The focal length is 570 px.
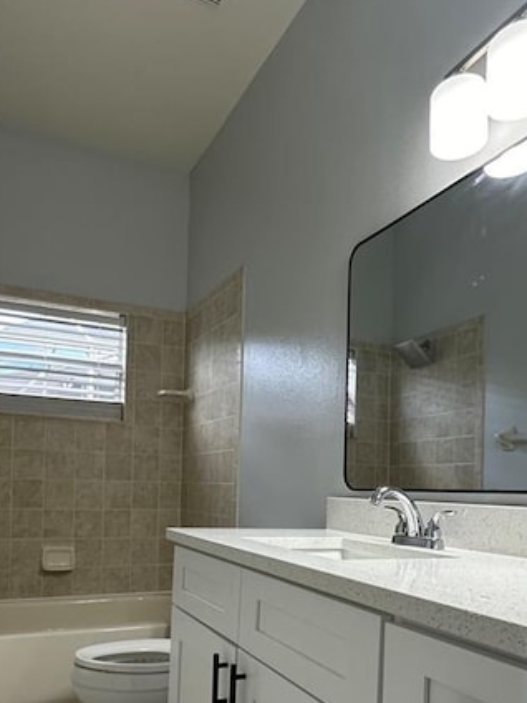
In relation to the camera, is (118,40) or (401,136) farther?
(118,40)

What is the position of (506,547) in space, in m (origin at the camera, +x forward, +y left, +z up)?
(1.15, -0.51, -0.42)

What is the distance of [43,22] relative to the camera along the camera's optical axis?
250cm

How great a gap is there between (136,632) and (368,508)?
4.12 ft

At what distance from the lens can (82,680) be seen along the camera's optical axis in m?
1.56

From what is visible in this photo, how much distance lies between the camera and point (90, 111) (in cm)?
297

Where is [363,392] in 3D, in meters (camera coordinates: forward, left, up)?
(1.72, -0.30, -0.14)

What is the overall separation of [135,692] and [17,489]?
4.82 ft

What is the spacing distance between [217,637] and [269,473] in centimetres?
107

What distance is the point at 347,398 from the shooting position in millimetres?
1791

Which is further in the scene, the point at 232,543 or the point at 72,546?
the point at 72,546

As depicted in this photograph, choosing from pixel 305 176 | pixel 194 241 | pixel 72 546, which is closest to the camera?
pixel 305 176

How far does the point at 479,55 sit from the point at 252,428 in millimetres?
1400

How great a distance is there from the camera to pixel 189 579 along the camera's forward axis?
51.4 inches

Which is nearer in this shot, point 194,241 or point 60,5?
point 60,5

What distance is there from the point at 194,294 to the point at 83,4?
4.13 ft

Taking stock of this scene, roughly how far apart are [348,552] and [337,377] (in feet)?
2.13

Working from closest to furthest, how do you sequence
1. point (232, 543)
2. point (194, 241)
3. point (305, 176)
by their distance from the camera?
1. point (232, 543)
2. point (305, 176)
3. point (194, 241)

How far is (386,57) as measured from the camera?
1895 millimetres

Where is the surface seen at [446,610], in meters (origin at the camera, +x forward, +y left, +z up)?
(0.56, -0.20, -0.28)

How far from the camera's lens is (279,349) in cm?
224

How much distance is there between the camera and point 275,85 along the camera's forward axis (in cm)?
257

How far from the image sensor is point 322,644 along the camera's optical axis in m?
0.77
